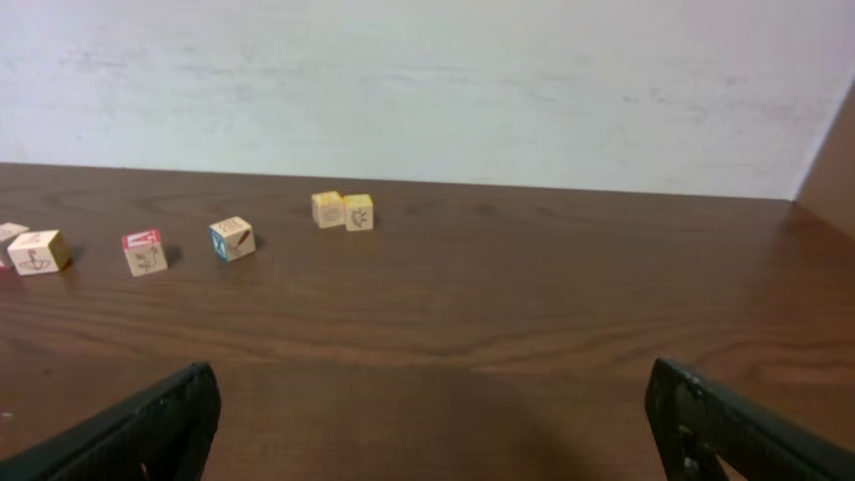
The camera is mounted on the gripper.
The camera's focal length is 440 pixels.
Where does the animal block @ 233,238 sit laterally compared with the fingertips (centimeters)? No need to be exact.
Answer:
left by 18 cm
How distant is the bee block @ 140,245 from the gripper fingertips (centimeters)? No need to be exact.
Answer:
39 cm
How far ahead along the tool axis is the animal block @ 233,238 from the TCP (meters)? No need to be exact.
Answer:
0.30 m
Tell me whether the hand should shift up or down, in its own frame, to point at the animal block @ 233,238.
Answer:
down
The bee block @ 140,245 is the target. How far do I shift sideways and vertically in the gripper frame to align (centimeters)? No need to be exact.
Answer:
left by 25 cm, down by 9 cm
